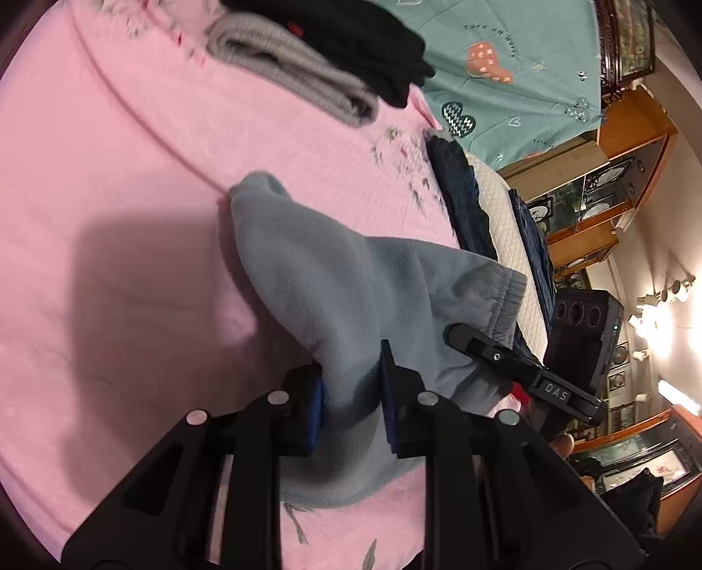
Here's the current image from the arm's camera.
Range to the point at (310, 48) (centimetres)? Digits only.
Answer:
19.5
Can you measure the point at (417, 500) to the point at (411, 449) (centimetres)? Digits only.
Answer:
18.2
Camera-to-point at (417, 500) range (centimetres)? Digits only.
Answer:
17.2
Which one's nearer, the point at (323, 366) or the point at (329, 88)?
Answer:
point at (323, 366)
